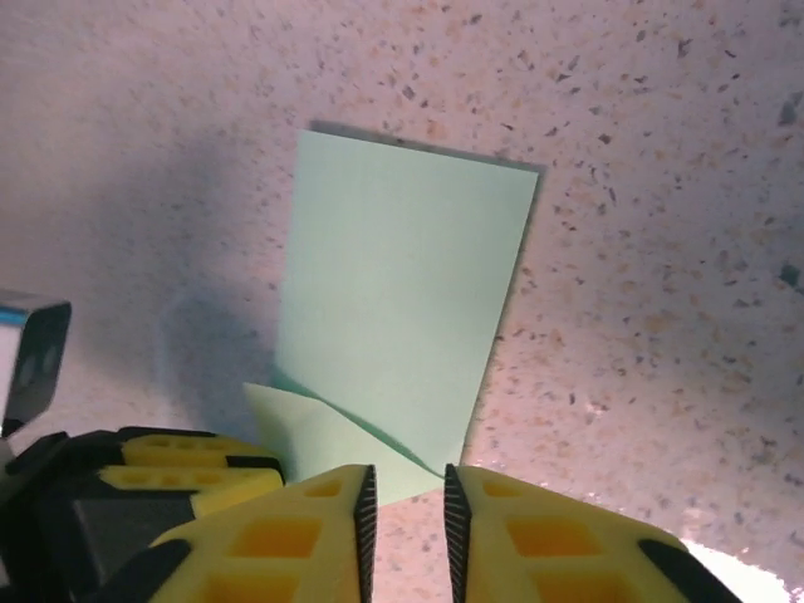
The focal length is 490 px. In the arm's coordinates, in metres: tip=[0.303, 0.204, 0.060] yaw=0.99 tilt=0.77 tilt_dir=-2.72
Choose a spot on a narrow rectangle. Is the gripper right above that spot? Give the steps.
Narrow rectangle: at (402, 289)
Where the gripper would land: (537, 420)
Error right in the picture ≈ -0.047 m
Error up in the picture ≈ 0.035 m
Picture right, in the arm's axes = (cos(yaw), sin(yaw)) = (cos(0.99), sin(0.99)) = (0.549, 0.836)
Picture up, in the arm's axes = (-sin(yaw), cos(yaw)) = (-0.836, 0.549)
Move = error right * picture right + error up * picture up = -0.047 * (0.549, 0.836) + 0.035 * (-0.836, 0.549) = (-0.055, -0.020) m
Goal = tip + move = (0.303, 0.204) + (-0.055, -0.020) = (0.248, 0.184) m
Length of the move = sqrt((-0.055)^2 + (-0.020)^2) = 0.059 m
Lined up (within 0.02 m)? 0.059 >= 0.02, so no
